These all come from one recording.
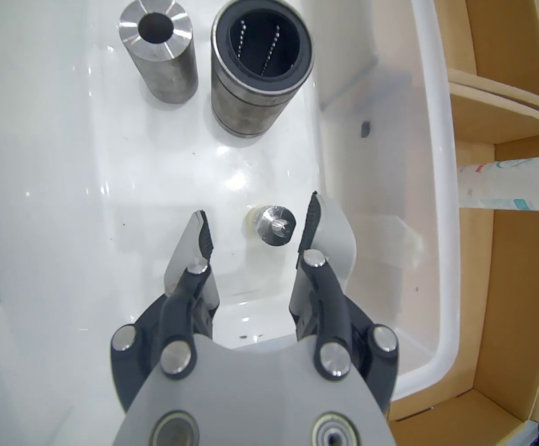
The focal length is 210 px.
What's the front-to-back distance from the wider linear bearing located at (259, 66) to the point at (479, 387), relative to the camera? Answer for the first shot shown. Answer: 12.7 cm
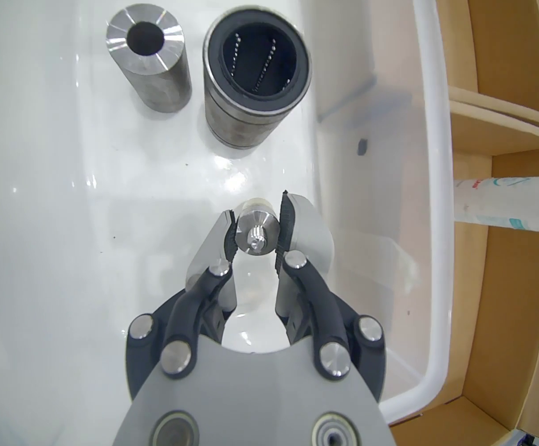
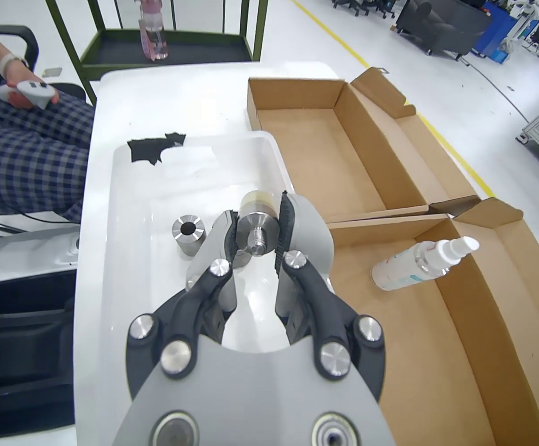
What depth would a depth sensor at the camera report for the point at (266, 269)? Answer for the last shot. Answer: 29.6 cm
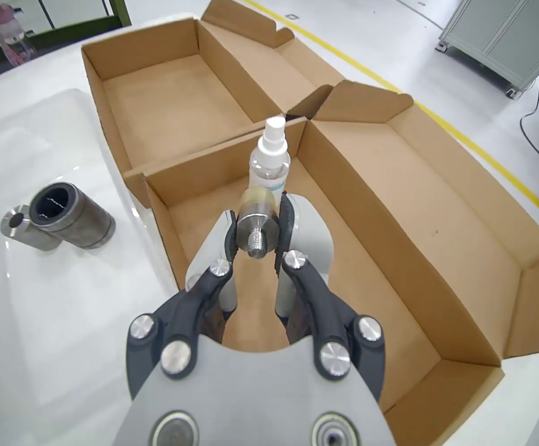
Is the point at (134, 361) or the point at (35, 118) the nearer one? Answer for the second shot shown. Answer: The point at (134, 361)
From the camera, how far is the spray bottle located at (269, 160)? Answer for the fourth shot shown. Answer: 18.4 cm
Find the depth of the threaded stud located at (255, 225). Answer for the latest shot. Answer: 11.5 cm
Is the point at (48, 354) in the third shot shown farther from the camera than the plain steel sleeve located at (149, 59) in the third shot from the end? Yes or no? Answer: Yes
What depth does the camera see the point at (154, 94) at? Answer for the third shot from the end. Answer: 11.9 cm
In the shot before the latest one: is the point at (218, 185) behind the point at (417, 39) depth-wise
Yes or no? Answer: No
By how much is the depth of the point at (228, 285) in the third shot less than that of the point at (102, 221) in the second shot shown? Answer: 5.6 cm
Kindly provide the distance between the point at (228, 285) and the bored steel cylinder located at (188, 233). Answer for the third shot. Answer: 19.5 cm
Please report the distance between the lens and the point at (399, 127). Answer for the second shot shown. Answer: 10.0 cm
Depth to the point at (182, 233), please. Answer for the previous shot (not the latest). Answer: 25.8 cm
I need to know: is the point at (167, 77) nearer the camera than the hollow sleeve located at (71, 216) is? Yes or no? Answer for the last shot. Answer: No
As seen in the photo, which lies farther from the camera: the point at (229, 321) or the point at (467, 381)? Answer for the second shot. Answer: The point at (467, 381)
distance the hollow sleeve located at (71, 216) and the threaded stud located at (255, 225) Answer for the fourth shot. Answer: 20.1 cm
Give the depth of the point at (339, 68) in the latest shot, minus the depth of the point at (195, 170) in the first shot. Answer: 135.5 cm
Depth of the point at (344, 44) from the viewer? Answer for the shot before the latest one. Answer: 216.4 cm
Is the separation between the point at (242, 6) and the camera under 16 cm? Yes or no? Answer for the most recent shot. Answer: No
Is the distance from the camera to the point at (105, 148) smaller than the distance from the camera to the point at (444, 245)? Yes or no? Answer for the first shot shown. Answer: No
